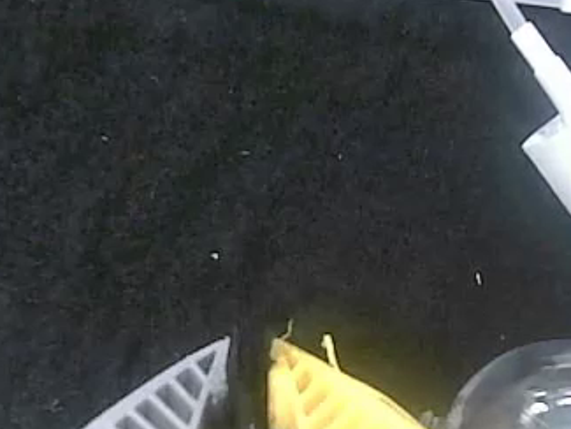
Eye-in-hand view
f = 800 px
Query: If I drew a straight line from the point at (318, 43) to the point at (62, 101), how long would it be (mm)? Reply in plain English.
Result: In the real scene, the point at (318, 43) and the point at (62, 101) are separated by 49 mm, point to point.
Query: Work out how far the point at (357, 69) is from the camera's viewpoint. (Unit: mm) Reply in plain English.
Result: The estimated depth of the point at (357, 69) from the camera is 155 mm.
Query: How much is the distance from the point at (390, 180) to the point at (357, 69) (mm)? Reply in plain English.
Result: The direct distance between the point at (390, 180) and the point at (357, 69) works out to 23 mm.
